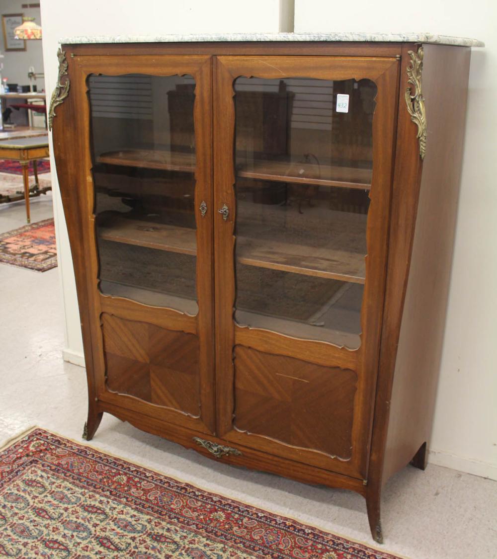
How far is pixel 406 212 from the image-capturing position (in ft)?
4.90

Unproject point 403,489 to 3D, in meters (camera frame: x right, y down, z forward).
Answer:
(0.50, 0.67, 2.00)

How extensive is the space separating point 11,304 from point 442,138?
2602 mm

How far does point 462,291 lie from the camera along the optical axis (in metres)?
1.95

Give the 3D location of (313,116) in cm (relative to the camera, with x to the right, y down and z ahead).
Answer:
(17, -42, 160)

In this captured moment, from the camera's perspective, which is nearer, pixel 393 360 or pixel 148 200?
pixel 393 360

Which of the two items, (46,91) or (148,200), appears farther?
(46,91)

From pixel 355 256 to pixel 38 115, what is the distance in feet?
28.2

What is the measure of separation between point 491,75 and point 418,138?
1.59ft

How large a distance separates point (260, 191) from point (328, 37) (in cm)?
44

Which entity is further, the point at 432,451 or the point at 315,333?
the point at 432,451

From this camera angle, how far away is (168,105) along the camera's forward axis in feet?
5.82

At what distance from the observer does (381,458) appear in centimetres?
174

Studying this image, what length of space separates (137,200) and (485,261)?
1.08 meters

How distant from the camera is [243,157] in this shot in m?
1.68

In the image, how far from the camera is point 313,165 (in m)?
1.65

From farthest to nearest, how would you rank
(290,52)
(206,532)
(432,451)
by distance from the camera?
(432,451)
(206,532)
(290,52)

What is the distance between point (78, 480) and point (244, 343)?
726 mm

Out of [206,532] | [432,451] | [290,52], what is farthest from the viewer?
[432,451]

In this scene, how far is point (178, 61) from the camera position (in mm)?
1656

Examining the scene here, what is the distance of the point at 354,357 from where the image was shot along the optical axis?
5.51 ft

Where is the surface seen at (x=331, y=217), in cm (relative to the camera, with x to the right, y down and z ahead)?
(22, -16, 166)

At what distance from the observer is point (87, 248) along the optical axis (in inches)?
78.4
